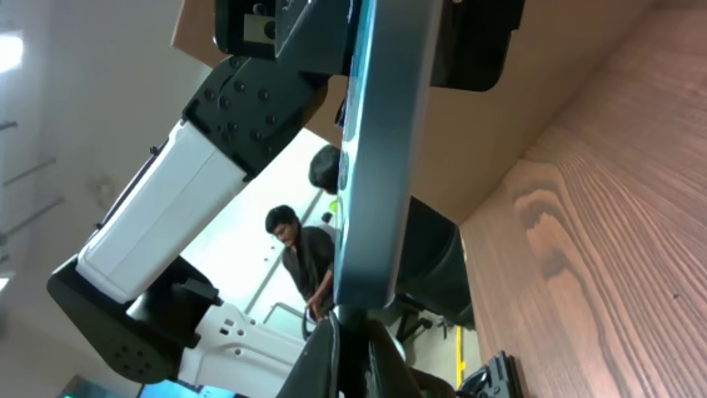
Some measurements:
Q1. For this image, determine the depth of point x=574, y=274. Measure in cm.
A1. About 50.0 centimeters

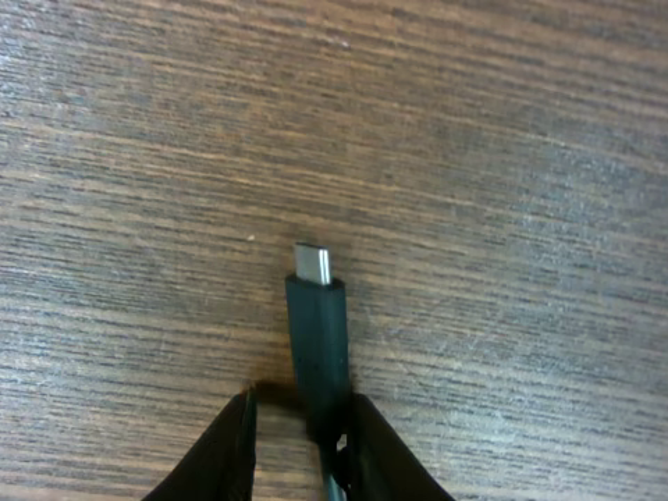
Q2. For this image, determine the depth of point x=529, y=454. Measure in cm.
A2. About 10.7 centimeters

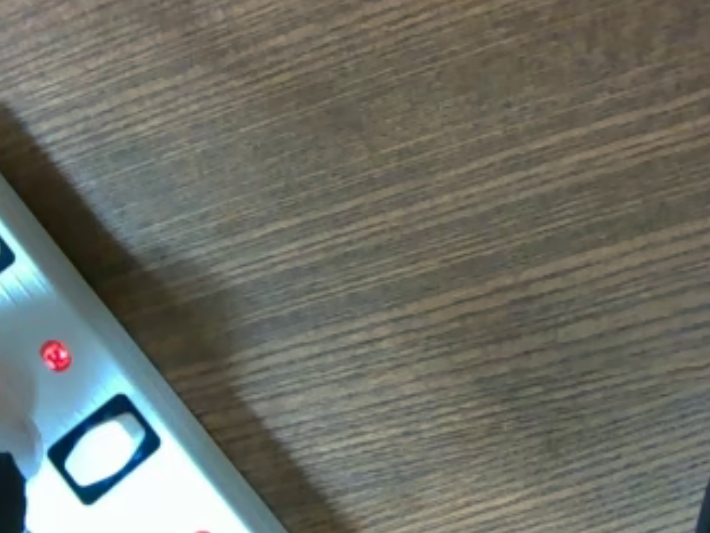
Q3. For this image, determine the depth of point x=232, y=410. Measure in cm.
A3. About 17.6 centimeters

